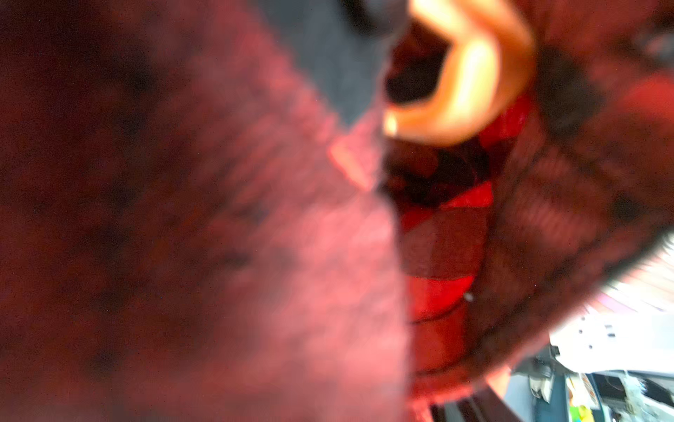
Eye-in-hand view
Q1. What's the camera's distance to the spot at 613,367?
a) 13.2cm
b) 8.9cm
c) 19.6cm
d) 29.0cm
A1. d

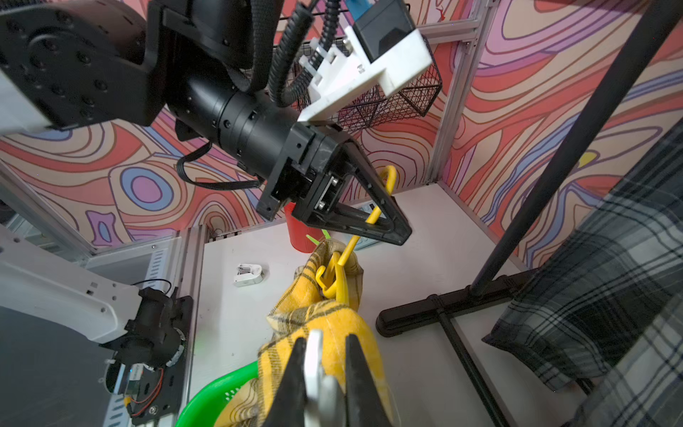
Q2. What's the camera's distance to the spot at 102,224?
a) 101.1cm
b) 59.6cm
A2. b

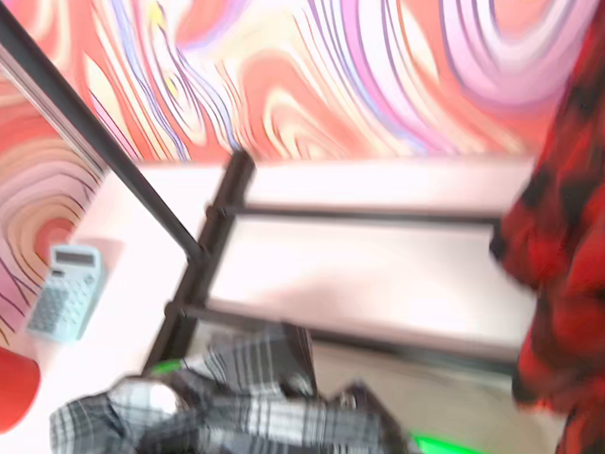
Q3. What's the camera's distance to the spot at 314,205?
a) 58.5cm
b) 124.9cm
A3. a

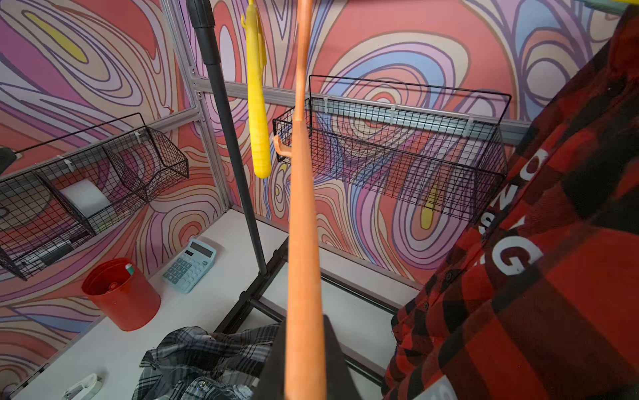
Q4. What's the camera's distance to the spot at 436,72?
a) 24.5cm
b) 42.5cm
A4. b

